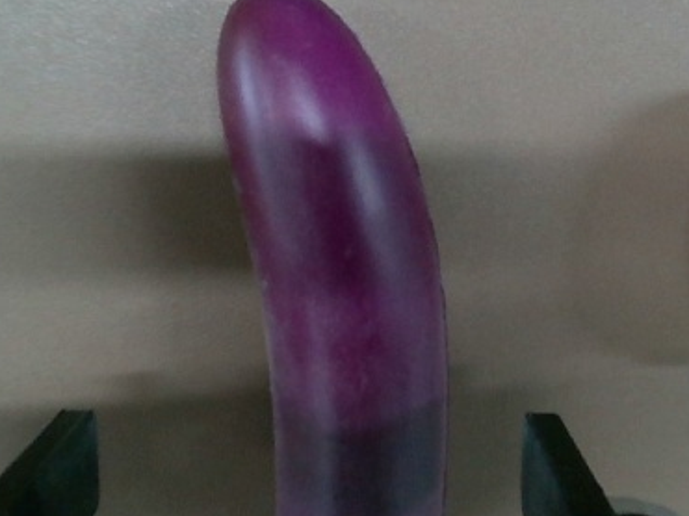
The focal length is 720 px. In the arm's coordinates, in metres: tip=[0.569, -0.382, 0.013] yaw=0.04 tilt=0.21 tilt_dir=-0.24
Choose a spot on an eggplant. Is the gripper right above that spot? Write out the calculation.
Eggplant: pixel (324, 166)
Spot straight below the gripper: (311, 428)
Gap right in the image ≈ 0.002 m
Gap up in the image ≈ 0.063 m
Image right, in the arm's axes = (cos(yaw), sin(yaw)) = (cos(0.04), sin(0.04)) = (0.999, 0.040)
Image up, in the arm's axes = (-sin(yaw), cos(yaw)) = (-0.040, 0.999)
Move = gap right * image right + gap up * image up = 0.002 * (0.999, 0.040) + 0.063 * (-0.040, 0.999) = (-0.001, 0.063) m
New position = tip + move = (0.569, -0.382) + (-0.001, 0.063) = (0.568, -0.319) m
Length of the move = sqrt((-0.001)^2 + 0.063^2) = 0.063 m
Lined up (within 0.02 m)? 0.063 >= 0.02, so no
